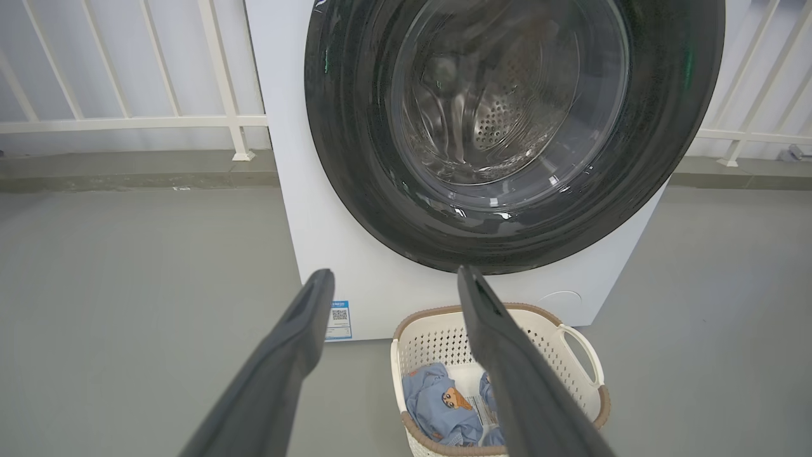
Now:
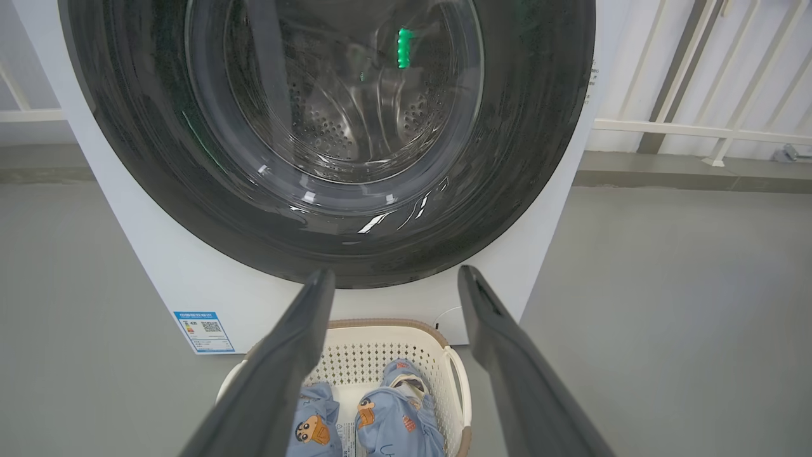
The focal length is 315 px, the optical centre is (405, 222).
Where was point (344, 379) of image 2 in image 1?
[454, 360]
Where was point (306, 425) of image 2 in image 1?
[447, 395]
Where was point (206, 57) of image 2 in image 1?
[399, 77]
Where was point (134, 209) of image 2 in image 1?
[305, 207]
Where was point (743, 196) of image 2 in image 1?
[756, 193]
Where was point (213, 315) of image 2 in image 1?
[345, 303]
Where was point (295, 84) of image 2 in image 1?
[450, 99]
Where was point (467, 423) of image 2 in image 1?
[601, 382]
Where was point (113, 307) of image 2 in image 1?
[214, 303]
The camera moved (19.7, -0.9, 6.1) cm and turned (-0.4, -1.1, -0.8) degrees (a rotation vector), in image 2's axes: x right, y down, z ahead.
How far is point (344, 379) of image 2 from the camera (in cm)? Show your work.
Match in image 1: (454, 360)
Lens distortion: small
Without the rotation = (454, 360) rotated by (0.4, 1.1, 0.8) degrees = (458, 359)
Parallax in x = 458 − 344 = 114 px
Pixels from centre = 458 − 405 = 53 px
Depth = (focal length × move right − pixels from centre × move ahead) / parallax = (315 × 19.7 − 53 × 6.1) / 114 = (6205.5 − 323.3) / 114 = 5882.2 / 114 = 51.6 cm
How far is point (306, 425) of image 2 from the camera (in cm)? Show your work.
Match in image 1: (447, 395)
Lens distortion: small
Without the rotation = (447, 395) rotated by (0.4, 1.1, 0.8) degrees = (451, 393)
Parallax in x = 451 − 306 = 145 px
Pixels from centre = 451 − 405 = 46 px
Depth = (focal length × move right − pixels from centre × move ahead) / parallax = (315 × 19.7 − 46 × 6.1) / 145 = (6205.5 − 280.6) / 145 = 5924.9 / 145 = 40.9 cm
